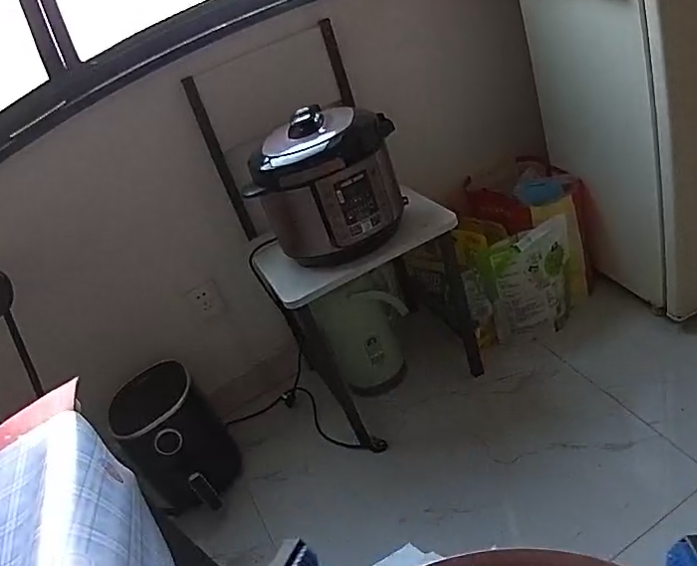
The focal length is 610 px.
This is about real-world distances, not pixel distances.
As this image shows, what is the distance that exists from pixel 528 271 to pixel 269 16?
0.866 metres

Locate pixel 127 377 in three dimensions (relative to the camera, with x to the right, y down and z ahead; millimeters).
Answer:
(-590, 225, 1538)

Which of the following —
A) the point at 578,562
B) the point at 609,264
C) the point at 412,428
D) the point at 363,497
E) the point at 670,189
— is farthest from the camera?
the point at 609,264

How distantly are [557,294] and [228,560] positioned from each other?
1.021 meters

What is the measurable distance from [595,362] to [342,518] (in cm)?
69.3

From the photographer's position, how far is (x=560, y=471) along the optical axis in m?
1.144

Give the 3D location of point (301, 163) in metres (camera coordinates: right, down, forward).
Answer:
(-0.091, -0.217, 1.106)

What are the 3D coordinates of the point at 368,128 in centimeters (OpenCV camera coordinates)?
(3.1, -29.8, 116.3)

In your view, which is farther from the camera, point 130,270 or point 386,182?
point 130,270

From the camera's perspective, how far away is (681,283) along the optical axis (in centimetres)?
127.4

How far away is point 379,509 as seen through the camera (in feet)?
4.054

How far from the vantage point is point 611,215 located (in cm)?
141.2

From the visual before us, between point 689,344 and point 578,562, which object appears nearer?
point 578,562

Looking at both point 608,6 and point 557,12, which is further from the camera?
point 557,12

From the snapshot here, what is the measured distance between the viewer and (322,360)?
132.3cm

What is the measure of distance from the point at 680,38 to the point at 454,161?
750mm

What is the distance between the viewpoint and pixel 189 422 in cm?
135.9

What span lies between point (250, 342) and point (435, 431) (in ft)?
1.878

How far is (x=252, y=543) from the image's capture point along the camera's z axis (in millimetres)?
1281

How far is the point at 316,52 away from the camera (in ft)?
4.616

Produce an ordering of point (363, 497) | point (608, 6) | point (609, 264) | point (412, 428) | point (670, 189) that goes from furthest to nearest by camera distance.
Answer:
point (609, 264) → point (412, 428) → point (363, 497) → point (670, 189) → point (608, 6)

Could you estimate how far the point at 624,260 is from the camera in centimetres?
144.3

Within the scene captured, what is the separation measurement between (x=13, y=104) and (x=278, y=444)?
109.1cm
